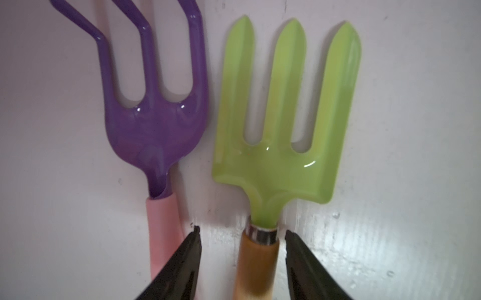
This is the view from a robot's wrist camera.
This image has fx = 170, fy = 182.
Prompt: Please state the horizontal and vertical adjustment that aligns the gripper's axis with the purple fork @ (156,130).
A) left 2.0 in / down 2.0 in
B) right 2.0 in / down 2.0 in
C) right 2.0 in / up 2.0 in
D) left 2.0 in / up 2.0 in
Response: D

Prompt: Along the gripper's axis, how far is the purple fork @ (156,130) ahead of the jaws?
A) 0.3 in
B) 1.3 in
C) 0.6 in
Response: B

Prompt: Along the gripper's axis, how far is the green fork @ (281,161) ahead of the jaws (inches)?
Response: 0.7 in.

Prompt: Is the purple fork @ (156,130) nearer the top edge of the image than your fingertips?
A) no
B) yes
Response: B

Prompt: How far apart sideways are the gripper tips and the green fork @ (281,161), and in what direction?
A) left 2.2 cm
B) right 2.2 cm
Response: B

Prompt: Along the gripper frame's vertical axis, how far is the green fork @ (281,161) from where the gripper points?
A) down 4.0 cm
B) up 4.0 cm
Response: B

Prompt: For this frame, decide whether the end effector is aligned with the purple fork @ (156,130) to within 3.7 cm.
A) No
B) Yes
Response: A

